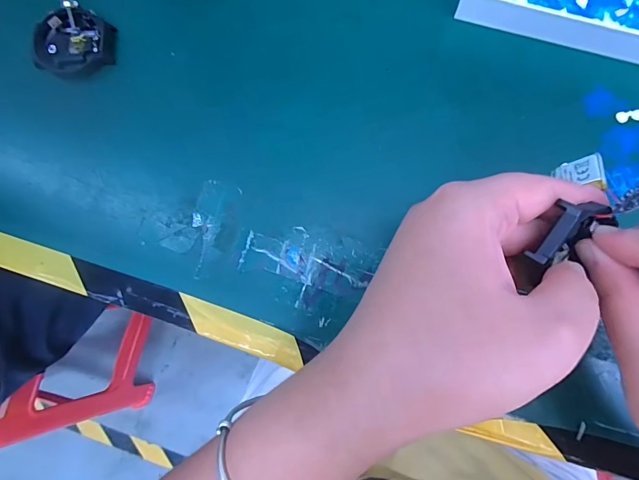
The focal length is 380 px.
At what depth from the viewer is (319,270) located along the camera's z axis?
0.790ft

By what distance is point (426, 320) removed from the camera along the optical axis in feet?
0.403

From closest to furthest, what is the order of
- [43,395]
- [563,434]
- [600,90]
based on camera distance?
[563,434]
[600,90]
[43,395]

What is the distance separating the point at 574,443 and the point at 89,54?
39.1cm

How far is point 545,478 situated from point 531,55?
34.3cm

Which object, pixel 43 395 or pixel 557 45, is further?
pixel 43 395

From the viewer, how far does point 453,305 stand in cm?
12.3

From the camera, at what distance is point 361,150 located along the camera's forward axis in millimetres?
260

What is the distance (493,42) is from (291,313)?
217mm

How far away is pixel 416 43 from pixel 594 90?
11.8cm

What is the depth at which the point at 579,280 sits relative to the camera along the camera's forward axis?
5.47 inches

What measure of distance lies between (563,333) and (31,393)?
0.758 meters

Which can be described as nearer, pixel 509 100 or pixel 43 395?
pixel 509 100

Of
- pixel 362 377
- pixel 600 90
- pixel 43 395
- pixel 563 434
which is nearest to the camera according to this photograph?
pixel 362 377

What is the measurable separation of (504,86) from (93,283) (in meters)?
0.297

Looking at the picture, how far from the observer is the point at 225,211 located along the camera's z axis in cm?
24.8

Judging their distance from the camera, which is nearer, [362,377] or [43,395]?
[362,377]

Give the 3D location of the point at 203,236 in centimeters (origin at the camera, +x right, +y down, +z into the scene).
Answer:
(-7.5, -0.2, 24.7)

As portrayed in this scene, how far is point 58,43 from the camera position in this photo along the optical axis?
0.880 feet

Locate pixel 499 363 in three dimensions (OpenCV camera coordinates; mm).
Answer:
(53, 37, 115)

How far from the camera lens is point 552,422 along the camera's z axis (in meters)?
0.225

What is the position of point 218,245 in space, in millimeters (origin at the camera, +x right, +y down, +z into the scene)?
(-65, 4, 246)

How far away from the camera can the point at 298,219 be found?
0.246m
